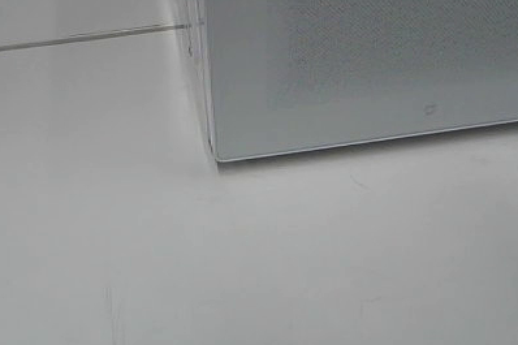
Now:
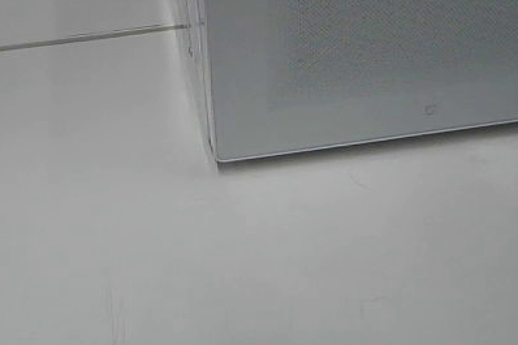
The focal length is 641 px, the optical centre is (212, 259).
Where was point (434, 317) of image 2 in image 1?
[434, 317]
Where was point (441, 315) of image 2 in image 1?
[442, 316]
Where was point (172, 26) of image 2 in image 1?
[172, 26]
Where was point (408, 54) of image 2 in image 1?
[408, 53]
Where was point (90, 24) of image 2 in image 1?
[90, 23]
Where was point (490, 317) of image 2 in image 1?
[490, 317]
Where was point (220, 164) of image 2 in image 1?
[220, 164]
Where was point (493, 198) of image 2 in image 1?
[494, 198]
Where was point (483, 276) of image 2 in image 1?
[483, 277]
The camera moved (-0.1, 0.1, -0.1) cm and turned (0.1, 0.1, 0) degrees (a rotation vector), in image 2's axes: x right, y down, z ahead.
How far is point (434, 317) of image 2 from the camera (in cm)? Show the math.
Match in image 1: (434, 317)
Lens distortion: small
With the camera's turn undone = (434, 317) rotated by (-0.1, -0.1, 0) degrees = (433, 318)
Disparity in x = 433 - 434 = -1 px, too small to triangulate
Depth ≈ 43.8 cm
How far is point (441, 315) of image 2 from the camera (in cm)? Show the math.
Match in image 1: (442, 316)
Lens distortion: small
With the camera's turn undone = (442, 316) rotated by (-0.1, -0.1, 0) degrees = (441, 317)
Disparity in y = 317 - 315 = 2 px, too small to triangulate
Depth ≈ 43.7 cm
